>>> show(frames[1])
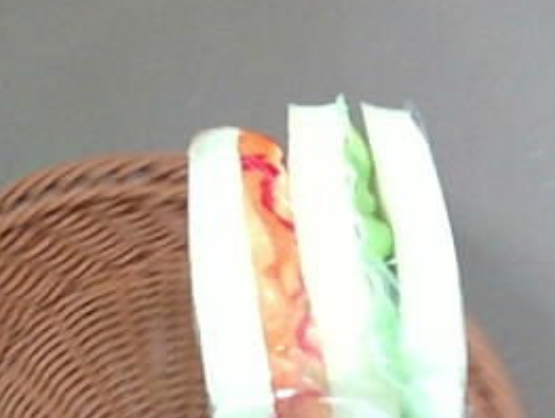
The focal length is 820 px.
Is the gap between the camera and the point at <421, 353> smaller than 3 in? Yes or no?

No.

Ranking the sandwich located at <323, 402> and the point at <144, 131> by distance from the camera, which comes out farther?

point at <144, 131>

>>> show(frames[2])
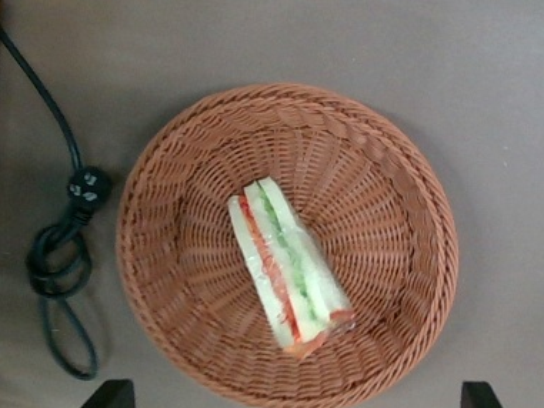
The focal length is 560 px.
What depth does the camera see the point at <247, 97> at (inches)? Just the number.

17.4

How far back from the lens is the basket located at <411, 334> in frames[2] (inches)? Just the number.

18.4

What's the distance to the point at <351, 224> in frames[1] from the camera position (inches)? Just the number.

5.8

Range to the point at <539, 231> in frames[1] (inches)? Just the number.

13.3

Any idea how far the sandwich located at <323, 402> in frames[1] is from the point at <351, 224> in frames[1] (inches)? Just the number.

1.3

